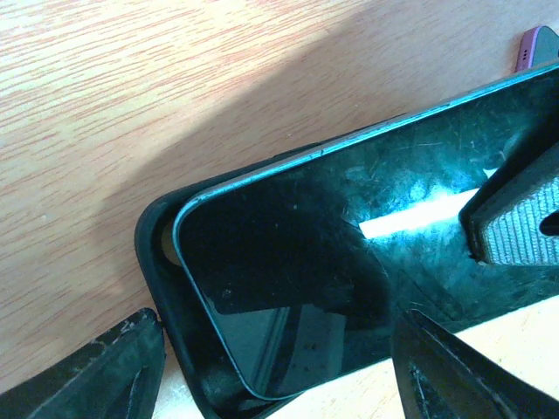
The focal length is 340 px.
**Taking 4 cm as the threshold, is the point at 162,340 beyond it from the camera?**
Yes

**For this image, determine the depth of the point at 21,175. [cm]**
8.6

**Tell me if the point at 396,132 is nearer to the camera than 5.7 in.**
Yes

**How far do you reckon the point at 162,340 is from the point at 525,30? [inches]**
9.5

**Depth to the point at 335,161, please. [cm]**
8.8

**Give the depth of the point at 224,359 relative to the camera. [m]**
0.104

